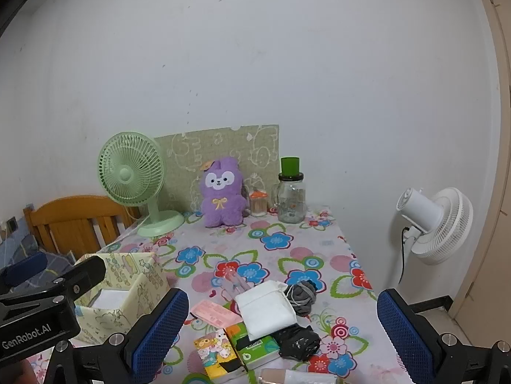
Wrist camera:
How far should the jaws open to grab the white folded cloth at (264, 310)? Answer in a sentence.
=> The estimated width of the white folded cloth at (264, 310) is 7.1 cm.
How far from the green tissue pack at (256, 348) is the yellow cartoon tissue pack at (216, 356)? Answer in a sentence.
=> The direct distance between the yellow cartoon tissue pack at (216, 356) and the green tissue pack at (256, 348) works out to 5.5 cm.
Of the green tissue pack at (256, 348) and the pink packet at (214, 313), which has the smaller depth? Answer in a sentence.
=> Looking at the green tissue pack at (256, 348) and the pink packet at (214, 313), what sits nearer the lens is the green tissue pack.
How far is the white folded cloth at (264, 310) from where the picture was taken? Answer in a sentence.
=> Measured from the camera, the white folded cloth at (264, 310) is 30.3 cm away.
